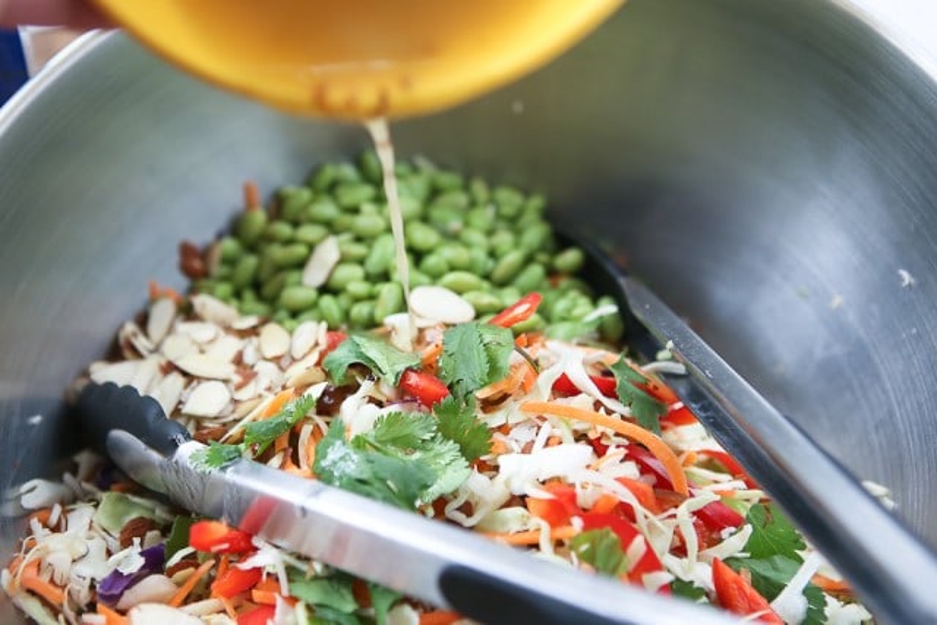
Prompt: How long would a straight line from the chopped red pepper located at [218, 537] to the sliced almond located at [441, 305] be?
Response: About 11.0 cm, straight-line.

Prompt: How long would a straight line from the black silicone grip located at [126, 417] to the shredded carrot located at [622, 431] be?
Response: About 14.1 cm, straight-line.

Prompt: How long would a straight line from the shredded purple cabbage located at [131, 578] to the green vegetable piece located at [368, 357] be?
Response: About 8.8 cm, straight-line.

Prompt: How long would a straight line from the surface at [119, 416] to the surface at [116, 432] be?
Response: About 0.5 cm, straight-line.

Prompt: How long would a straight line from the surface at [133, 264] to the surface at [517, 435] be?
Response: About 14.6 cm, straight-line.

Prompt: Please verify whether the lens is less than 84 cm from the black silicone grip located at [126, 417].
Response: yes

